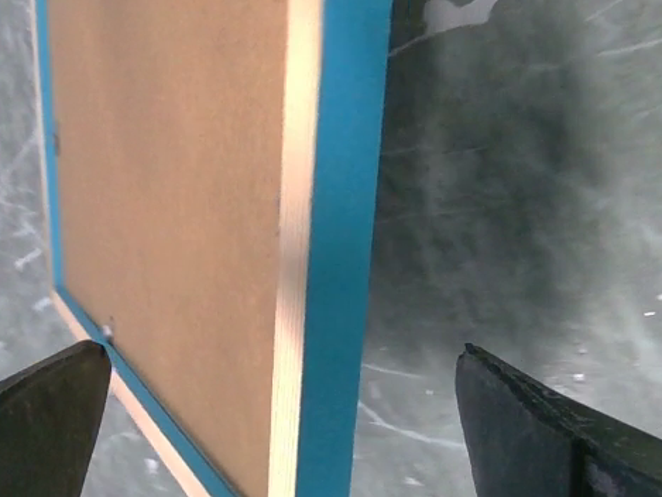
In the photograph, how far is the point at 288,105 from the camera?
0.150 metres

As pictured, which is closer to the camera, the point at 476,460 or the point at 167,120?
the point at 476,460

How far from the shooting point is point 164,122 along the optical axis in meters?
0.241

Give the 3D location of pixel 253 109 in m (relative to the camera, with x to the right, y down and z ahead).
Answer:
(-0.023, -0.042, 0.184)

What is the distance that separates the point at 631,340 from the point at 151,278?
196 millimetres

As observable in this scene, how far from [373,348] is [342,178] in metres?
0.164

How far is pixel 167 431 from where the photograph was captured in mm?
260

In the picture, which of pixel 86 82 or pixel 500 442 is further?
pixel 86 82

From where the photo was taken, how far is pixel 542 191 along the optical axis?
237 mm

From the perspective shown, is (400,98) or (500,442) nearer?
(500,442)

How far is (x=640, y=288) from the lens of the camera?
0.731 ft

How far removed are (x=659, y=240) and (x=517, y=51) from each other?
8.6cm

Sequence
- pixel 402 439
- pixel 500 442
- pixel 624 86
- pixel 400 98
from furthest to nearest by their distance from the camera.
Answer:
pixel 402 439, pixel 400 98, pixel 624 86, pixel 500 442

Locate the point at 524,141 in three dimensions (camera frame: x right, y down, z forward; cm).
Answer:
(7.4, -4.1, 23.9)

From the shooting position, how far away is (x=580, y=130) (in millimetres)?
226

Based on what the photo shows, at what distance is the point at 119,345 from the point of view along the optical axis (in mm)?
319

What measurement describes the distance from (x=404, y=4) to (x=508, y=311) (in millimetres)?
134

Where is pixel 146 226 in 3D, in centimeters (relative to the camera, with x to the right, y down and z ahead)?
(-8.3, -1.0, 27.0)

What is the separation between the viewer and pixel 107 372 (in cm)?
14.5

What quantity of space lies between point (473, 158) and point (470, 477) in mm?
144

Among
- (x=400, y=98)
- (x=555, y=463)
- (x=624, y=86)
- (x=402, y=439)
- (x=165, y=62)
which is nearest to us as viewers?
(x=555, y=463)

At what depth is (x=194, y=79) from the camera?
21.7 centimetres

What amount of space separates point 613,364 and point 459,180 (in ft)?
0.306
